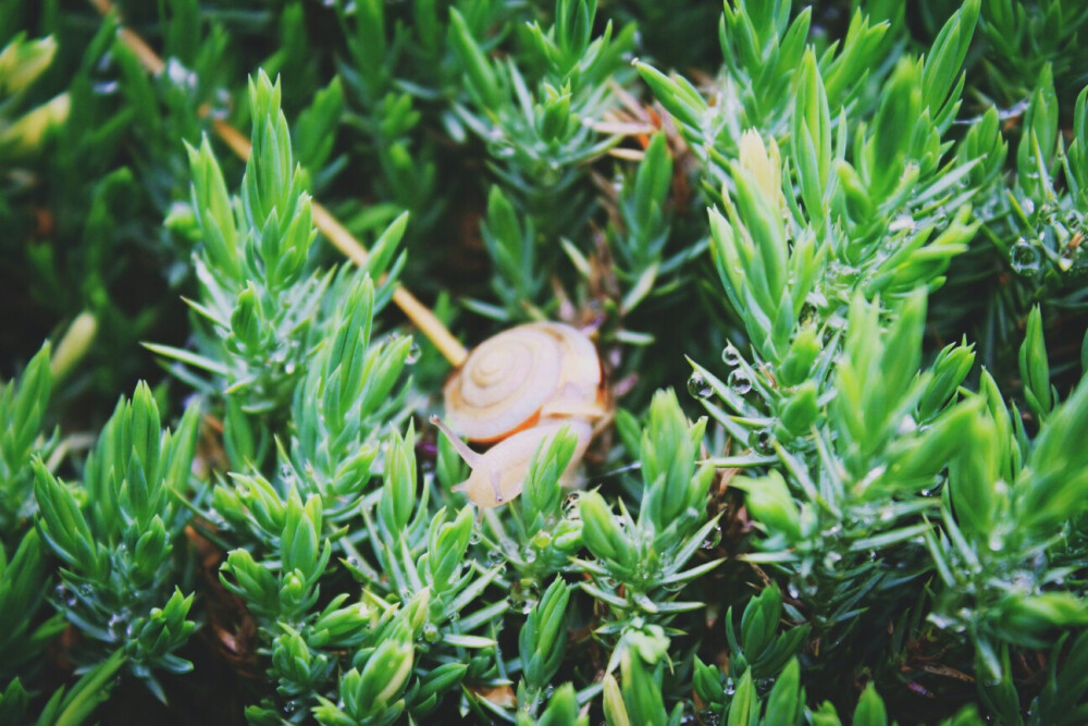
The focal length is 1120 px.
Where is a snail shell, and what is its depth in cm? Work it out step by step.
Position in the image: (520, 405)
Edge pixels: (457, 490), (577, 331)
Apparent size = √((577 − 457)² + (490 − 331)²) = 199 px
Actual size ≈ 2.0 cm
Distance = focal length × actual size / apparent size = 1120 × 2.0 / 199 = 11.3 cm
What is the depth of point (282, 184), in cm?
10.5
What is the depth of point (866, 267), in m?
0.098
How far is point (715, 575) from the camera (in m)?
0.107
